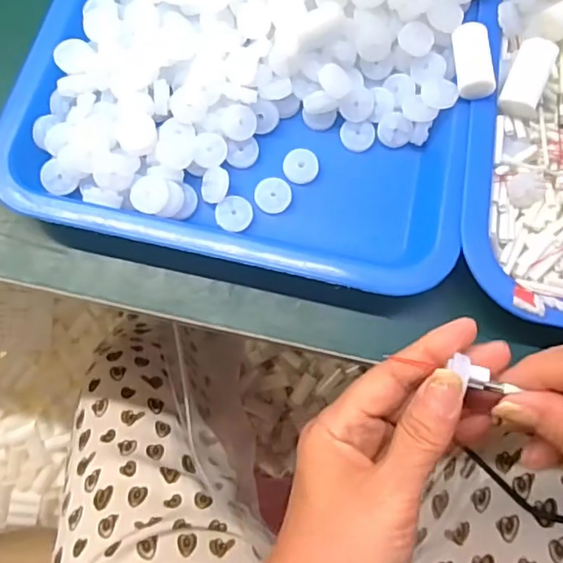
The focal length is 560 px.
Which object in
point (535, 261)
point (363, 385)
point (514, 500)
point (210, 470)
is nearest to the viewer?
point (363, 385)

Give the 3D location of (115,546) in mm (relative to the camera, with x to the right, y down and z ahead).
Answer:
(-131, 206, 471)

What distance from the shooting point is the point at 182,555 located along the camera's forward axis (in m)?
0.47

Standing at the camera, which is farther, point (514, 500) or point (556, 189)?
point (514, 500)

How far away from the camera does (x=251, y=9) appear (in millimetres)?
324

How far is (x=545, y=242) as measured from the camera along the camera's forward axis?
1.010 ft

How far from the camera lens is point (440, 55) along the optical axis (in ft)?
1.04

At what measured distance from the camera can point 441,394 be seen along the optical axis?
23.9 cm

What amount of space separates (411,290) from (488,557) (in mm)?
257

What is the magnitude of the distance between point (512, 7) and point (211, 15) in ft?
0.60

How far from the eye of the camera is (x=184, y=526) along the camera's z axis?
47.9 cm

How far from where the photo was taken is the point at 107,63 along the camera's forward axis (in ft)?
1.03

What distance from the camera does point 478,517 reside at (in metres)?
0.45

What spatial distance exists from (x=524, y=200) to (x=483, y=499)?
0.840 ft

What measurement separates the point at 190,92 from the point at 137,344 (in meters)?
0.39

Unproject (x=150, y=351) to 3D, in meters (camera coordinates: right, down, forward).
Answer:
(-0.148, 0.075, 0.643)

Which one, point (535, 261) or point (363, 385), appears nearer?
point (363, 385)

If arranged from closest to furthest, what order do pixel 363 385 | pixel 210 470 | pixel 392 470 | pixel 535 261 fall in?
pixel 392 470 < pixel 363 385 < pixel 535 261 < pixel 210 470

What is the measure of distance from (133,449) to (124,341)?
0.15 metres

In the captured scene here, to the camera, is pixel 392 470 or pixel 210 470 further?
pixel 210 470

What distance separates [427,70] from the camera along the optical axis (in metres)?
0.32

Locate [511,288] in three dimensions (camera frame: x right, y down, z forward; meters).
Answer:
(0.117, 0.003, 0.287)

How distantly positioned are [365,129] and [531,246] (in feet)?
0.38
